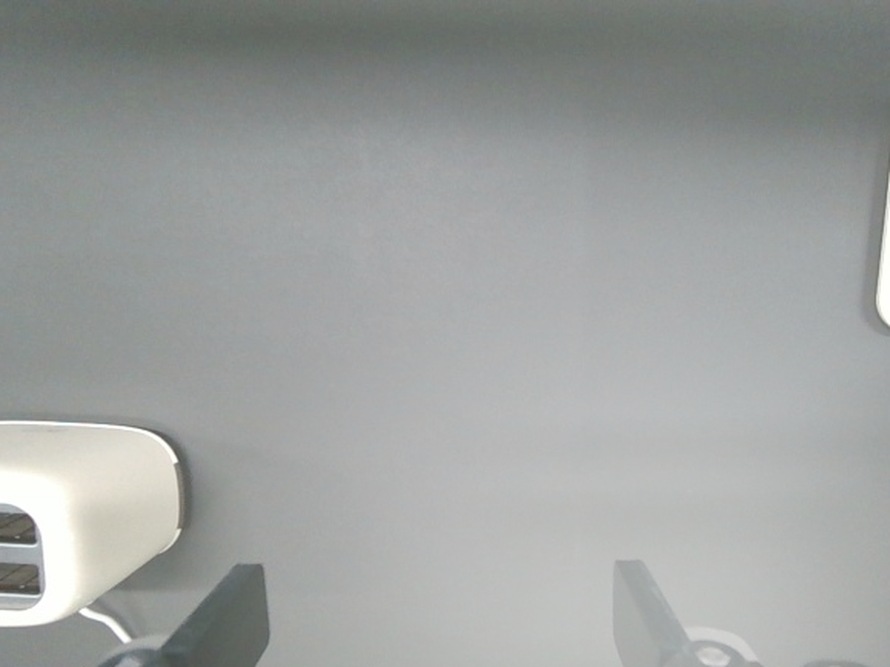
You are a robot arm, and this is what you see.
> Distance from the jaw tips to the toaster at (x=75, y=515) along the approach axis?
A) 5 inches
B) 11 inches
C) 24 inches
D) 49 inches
B
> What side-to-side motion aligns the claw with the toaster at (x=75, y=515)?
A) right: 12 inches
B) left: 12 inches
B
